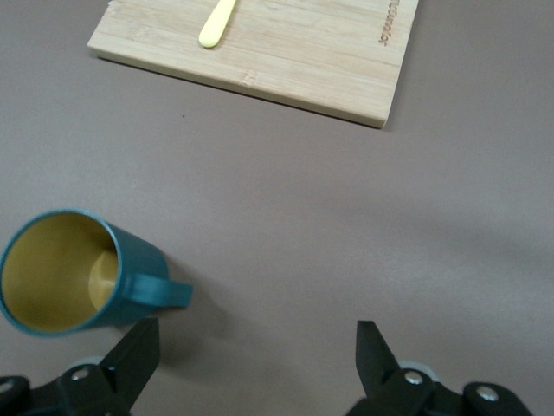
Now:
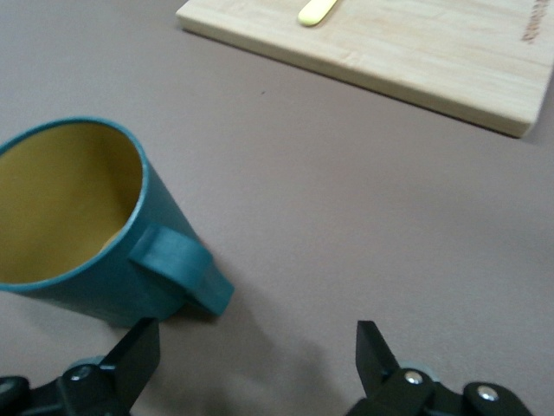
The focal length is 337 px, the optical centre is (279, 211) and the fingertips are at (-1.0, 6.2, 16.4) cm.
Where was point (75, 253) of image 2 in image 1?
[72, 284]
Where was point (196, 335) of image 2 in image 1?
[175, 318]
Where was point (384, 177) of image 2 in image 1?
[287, 177]
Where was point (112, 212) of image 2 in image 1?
[91, 248]
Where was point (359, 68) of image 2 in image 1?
[257, 86]
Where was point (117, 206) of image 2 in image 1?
[93, 242]
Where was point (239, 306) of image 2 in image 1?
[199, 293]
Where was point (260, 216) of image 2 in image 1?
[201, 225]
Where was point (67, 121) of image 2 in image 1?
[45, 216]
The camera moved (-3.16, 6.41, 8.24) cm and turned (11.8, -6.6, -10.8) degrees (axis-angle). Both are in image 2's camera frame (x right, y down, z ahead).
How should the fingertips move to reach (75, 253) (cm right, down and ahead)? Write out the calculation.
Match in image 1: (72, 284)
Lens distortion: small
Corrected for the turn = (72, 284) rotated by (-11.8, 6.6, 10.8) degrees = (97, 316)
Parallax in y = 316 - 253 = 63 px
Pixels from centre = 316 - 211 = 105 px
Depth = (focal length · move down - pixels from centre · move ahead) / parallax = (337 · 6.41 - 105 · 8.24) / 63 = (2160.17 - 865.2) / 63 = 1294.97 / 63 = 20.6 cm
Right of the camera = (x - centre x) · depth / focal length = (75 - 279) · 20.6 / 337 = -12.5 cm
Down from the camera = (y - centre y) · depth / focal length = (253 - 211) · 20.6 / 337 = 2.6 cm
Offset = (right, down, depth) - fingertips = (-12.5, 2.6, 20.6) - (-1.0, 6.2, 16.4) = (-11.5, -3.6, 4.2) cm
If I closed now, would that point be between the fingertips? no
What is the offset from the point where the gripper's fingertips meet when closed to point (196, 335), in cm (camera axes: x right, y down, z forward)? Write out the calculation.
Match in image 1: (175, 318)
Lens distortion: small
Corrected for the turn = (175, 318) rotated by (-11.8, 6.6, 10.8) degrees = (184, 376)
Parallax in y = 376 - 335 = 41 px
Pixels from centre = 376 - 211 = 165 px
Depth = (focal length · move down - pixels from centre · move ahead) / parallax = (337 · 6.41 - 165 · 8.24) / 41 = (2160.17 - 1359.6) / 41 = 800.57 / 41 = 19.5 cm
Right of the camera = (x - centre x) · depth / focal length = (196 - 279) · 19.5 / 337 = -4.8 cm
Down from the camera = (y - centre y) · depth / focal length = (335 - 211) · 19.5 / 337 = 7.2 cm
Offset = (right, down, depth) - fingertips = (-4.8, 7.2, 19.5) - (-1.0, 6.2, 16.4) = (-3.8, 1.0, 3.1) cm
If I closed now, would that point be between the fingertips? no
